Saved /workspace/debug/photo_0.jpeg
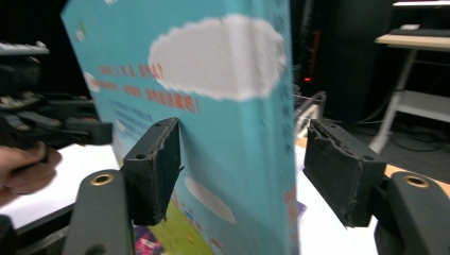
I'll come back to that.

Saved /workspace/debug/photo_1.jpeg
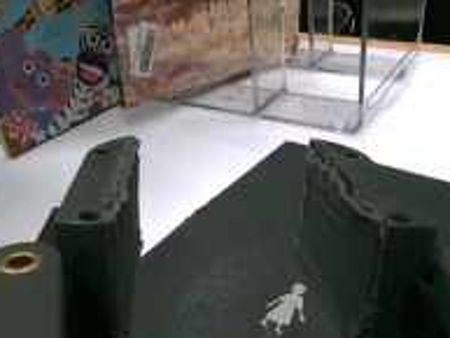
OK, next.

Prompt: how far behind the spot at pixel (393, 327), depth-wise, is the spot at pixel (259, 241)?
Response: It's 5 in deeper.

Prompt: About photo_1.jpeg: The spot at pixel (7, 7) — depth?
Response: Maybe 14 in.

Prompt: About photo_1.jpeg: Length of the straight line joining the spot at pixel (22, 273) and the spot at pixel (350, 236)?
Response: Around 2 in.

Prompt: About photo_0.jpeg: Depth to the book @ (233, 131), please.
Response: The depth is 4 in.

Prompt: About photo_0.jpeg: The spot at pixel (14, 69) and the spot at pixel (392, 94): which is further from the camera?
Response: the spot at pixel (392, 94)

